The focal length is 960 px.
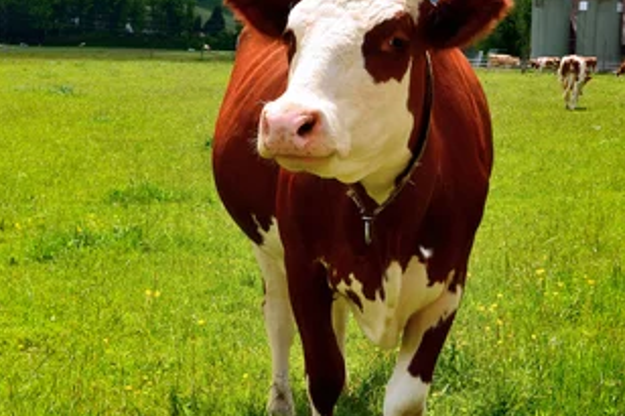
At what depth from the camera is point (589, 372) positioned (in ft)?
22.8

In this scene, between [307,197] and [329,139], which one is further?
[307,197]

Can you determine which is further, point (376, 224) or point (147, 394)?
point (147, 394)

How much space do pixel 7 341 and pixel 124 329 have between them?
0.97 metres

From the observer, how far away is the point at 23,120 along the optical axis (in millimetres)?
22561

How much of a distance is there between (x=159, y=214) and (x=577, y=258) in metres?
5.22

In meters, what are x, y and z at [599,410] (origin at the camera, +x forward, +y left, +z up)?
(6.47, -1.82, -1.28)

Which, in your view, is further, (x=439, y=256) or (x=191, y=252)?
(x=191, y=252)

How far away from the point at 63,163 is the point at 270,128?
13.3 meters

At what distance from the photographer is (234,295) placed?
9214 millimetres

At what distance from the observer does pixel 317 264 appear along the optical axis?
5155 millimetres

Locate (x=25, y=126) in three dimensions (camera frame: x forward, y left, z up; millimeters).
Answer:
(21331, 6508, 1827)

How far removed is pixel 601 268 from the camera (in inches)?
399

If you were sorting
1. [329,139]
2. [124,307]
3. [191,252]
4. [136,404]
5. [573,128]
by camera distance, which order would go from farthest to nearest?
[573,128]
[191,252]
[124,307]
[136,404]
[329,139]

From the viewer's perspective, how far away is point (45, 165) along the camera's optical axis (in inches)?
636

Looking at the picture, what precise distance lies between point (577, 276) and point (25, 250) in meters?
5.71

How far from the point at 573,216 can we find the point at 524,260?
9.32 feet

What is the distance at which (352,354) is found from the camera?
7680mm

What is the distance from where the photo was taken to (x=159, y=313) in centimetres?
849

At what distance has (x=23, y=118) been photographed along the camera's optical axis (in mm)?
23043

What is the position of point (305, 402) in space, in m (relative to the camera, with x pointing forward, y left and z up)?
(6.74, 0.06, -1.33)

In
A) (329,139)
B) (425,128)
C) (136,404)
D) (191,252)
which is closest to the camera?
(329,139)

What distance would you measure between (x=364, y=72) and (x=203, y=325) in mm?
4507
